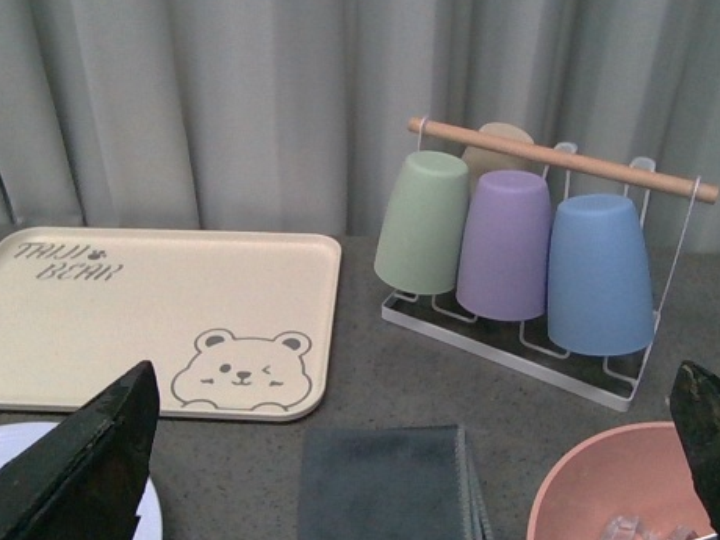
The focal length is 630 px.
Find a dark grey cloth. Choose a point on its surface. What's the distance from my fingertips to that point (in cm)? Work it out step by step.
Where the fingertips would meet: pixel (400, 378), depth ~ 10.0 cm
Dark grey cloth: pixel (393, 526), depth ~ 40.0 cm
Ahead = object depth - fingertip depth = 40.0 - 10.0 = 30.0 cm
Right of the fingertips ~ 1.9 cm
Down from the fingertips ~ 16.3 cm
Straight-line distance = sqrt(ahead**2 + right**2 + down**2) = sqrt(30.0**2 + 1.9**2 + 16.3**2) = 34.2 cm
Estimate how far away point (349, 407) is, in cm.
50.3
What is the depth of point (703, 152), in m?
0.693
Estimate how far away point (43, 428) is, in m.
0.441
